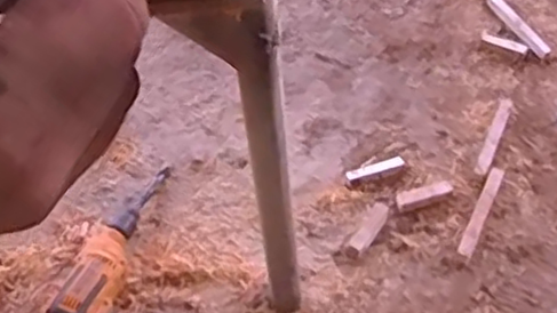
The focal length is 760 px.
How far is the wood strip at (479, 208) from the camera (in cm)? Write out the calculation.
Endpoints: (499, 168), (461, 257)
True span ≈ 15.8 cm
Span in pixels = √((499 - 461)² + (257 - 168)²) = 97 px
Distance from the camera = focal length × true span / span in pixels = 760 × 15.8 / 97 = 123.8 cm
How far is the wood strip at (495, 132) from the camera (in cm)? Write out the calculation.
Endpoints: (508, 98), (478, 175)
True span ≈ 14.6 cm
Span in pixels = √((508 - 478)² + (175 - 98)²) = 83 px
Distance from the camera = focal length × true span / span in pixels = 760 × 14.6 / 83 = 133.7 cm
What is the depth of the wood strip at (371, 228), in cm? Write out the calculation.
Endpoints: (386, 204), (354, 253)
True span ≈ 9.6 cm
Span in pixels = √((386 - 354)² + (253 - 204)²) = 59 px
Distance from the camera = focal length × true span / span in pixels = 760 × 9.6 / 59 = 123.7 cm
